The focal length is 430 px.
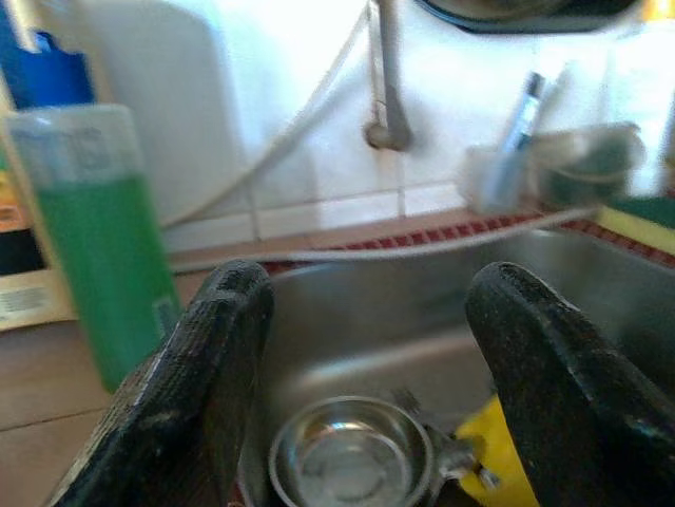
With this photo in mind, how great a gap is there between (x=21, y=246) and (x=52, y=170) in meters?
0.11

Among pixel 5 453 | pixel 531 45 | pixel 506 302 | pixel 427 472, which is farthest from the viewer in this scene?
pixel 531 45

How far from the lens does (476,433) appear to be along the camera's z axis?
371 mm

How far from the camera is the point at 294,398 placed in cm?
44.8

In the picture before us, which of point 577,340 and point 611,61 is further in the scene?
point 611,61

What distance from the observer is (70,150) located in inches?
8.28

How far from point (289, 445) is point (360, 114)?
0.36 meters

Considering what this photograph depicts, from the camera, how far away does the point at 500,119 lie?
54.2 centimetres

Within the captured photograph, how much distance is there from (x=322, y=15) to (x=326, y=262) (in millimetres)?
261

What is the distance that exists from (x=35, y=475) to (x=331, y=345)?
0.30 meters

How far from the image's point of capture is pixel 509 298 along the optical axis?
0.284 ft

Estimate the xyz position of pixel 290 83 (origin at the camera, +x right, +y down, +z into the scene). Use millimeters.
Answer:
(-54, -181, 463)

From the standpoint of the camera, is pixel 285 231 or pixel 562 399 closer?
pixel 562 399

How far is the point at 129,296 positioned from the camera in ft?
0.79

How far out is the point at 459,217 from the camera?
534mm

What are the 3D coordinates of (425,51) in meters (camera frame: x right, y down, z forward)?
(0.099, -0.229, 0.489)

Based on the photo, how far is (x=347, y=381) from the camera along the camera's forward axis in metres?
0.48

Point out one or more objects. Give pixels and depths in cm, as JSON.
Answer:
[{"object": "bowl", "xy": [352, 465], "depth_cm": 39.2}]
